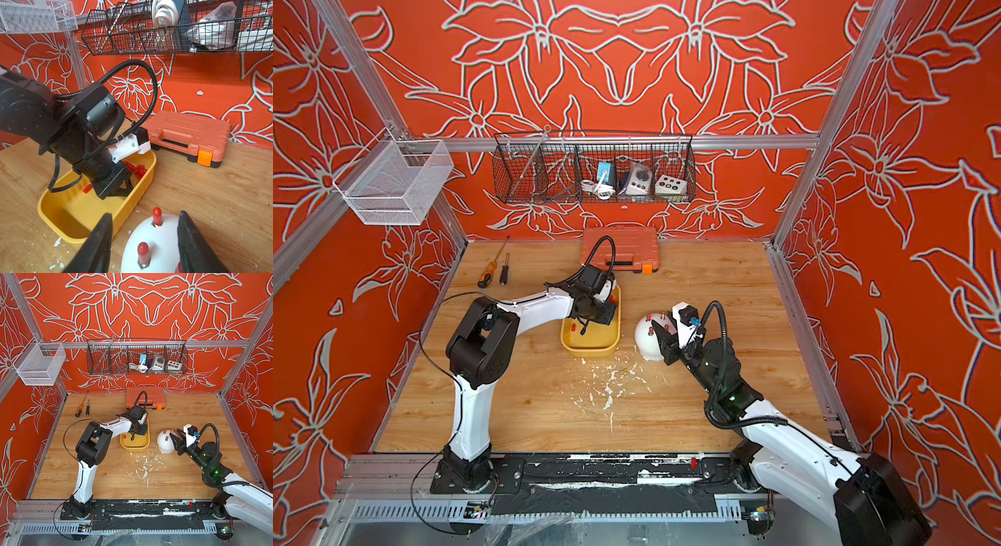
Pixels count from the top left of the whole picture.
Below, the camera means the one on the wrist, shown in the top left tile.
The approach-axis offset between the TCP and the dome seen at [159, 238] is 1.7 inches.
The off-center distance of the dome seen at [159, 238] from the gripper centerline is 0.6 inches right.
